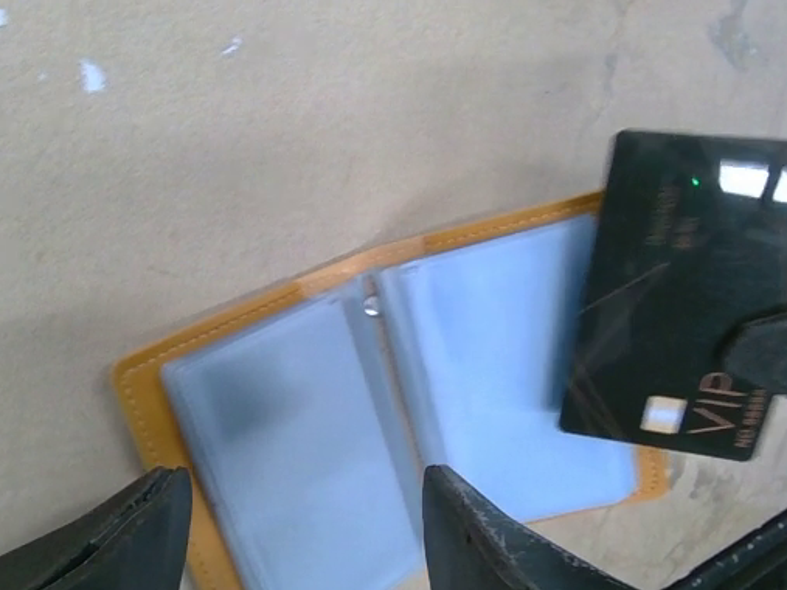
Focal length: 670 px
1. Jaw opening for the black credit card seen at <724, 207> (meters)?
~0.047 meters
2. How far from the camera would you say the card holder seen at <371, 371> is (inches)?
~7.6 inches
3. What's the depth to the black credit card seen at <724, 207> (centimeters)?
~15.8 centimeters
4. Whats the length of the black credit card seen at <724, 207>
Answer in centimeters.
~8.3 centimeters
